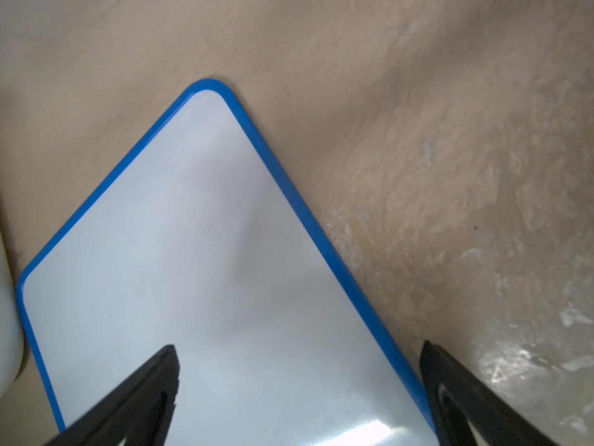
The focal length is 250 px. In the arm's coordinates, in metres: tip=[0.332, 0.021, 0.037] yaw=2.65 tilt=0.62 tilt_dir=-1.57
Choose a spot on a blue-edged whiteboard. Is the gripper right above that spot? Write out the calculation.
Blue-edged whiteboard: at (193, 257)
Spot straight below the gripper: (320, 339)
Error right in the image ≈ -0.074 m
Error up in the image ≈ 0.034 m
Image right, in the arm's axes = (cos(yaw), sin(yaw)) = (cos(2.65), sin(2.65)) = (-0.882, 0.472)
Image up, in the arm's axes = (-sin(yaw), cos(yaw)) = (-0.472, -0.882)
Move = error right * image right + error up * image up = -0.074 * (-0.882, 0.472) + 0.034 * (-0.472, -0.882) = (0.049, -0.065) m
Goal = tip + move = (0.332, 0.021) + (0.049, -0.065) = (0.381, -0.044) m
Distance to move = sqrt(0.049^2 + (-0.065)^2) = 0.081 m
Lined up (within 0.02 m)? 0.081 >= 0.02, so no
